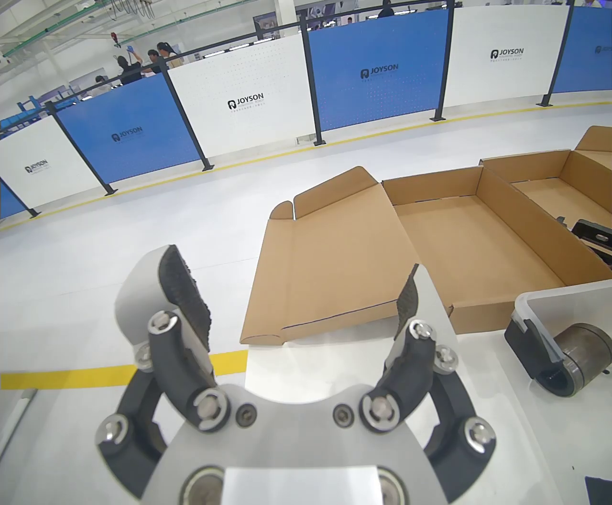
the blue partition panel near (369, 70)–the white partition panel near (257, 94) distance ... 106.4 cm.
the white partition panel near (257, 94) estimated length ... 120.9 cm.
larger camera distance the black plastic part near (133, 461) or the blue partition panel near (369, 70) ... The blue partition panel.
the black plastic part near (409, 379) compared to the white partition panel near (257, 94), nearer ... The black plastic part.
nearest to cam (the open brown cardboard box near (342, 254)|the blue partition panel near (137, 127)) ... The open brown cardboard box.
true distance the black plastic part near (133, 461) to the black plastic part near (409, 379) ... 8.3 cm.
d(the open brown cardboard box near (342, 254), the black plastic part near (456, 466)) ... 33.3 cm.
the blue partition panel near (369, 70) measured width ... 82.6 cm.
